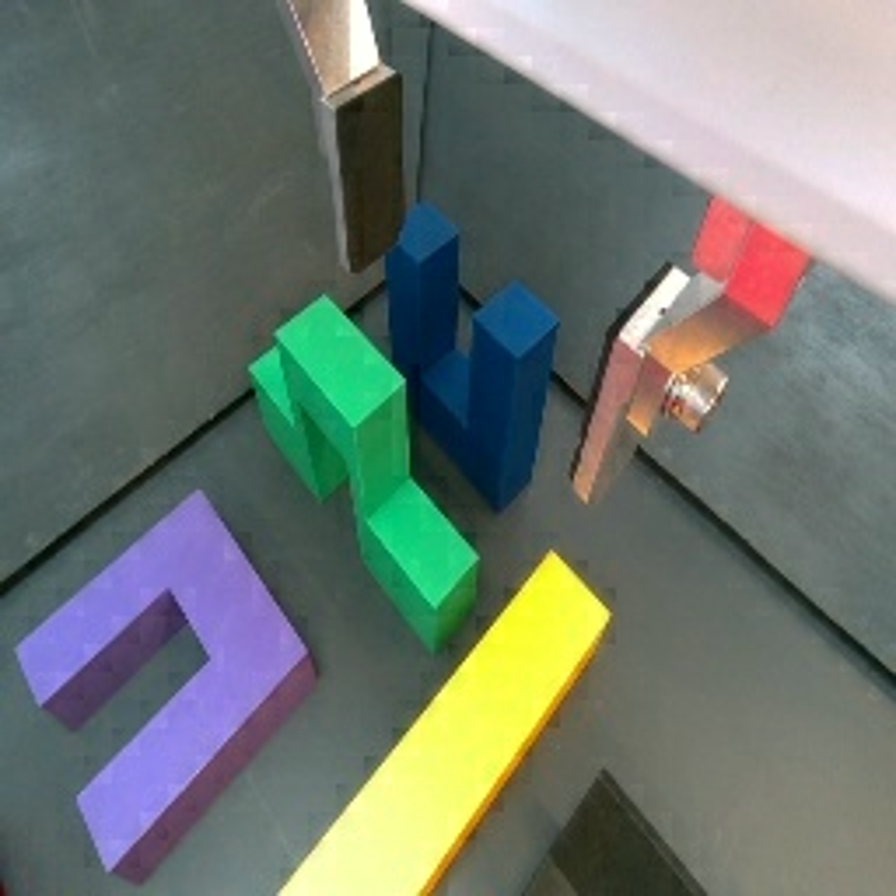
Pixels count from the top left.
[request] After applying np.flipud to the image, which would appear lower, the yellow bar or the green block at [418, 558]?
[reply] the green block
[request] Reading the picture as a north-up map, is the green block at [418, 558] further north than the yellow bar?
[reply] yes
